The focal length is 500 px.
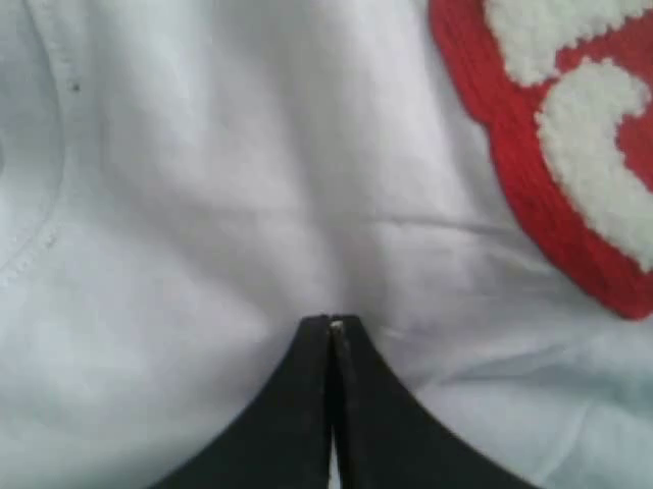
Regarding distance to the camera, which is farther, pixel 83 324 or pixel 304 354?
pixel 83 324

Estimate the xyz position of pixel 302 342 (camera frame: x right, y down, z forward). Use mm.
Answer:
(-4, 24, 101)

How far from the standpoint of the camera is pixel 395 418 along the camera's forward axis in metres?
0.075

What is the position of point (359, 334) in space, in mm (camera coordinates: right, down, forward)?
(7, 23, 104)

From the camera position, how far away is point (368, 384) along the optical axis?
0.085 m

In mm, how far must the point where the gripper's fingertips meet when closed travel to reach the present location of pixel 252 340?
21

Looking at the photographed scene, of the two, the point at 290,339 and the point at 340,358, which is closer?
the point at 340,358

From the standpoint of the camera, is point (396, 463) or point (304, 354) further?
point (304, 354)

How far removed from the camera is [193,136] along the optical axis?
12.6 cm

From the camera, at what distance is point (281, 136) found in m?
0.129

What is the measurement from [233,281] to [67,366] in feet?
0.145

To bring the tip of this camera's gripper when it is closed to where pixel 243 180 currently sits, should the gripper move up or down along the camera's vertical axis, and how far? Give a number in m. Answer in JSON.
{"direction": "up", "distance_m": 0.042}

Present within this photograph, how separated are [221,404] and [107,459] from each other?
0.098 feet

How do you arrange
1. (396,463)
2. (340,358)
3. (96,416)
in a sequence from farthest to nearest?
(96,416), (340,358), (396,463)

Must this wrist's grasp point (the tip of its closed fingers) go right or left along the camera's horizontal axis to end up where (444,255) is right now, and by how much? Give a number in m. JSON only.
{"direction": "right", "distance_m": 0.029}

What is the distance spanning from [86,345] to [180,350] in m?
0.023

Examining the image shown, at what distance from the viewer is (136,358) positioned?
0.125 metres

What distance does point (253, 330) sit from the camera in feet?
0.418

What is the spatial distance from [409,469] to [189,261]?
83 millimetres

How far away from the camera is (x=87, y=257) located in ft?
0.417

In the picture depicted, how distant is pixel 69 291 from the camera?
0.414ft

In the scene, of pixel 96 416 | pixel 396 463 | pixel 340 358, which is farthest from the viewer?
pixel 96 416

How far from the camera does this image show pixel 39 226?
126 mm

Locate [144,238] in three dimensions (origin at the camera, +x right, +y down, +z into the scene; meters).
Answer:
(-0.046, 0.004, 0.128)

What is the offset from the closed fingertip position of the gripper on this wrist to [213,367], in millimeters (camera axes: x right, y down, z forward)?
(-29, 5, 7)
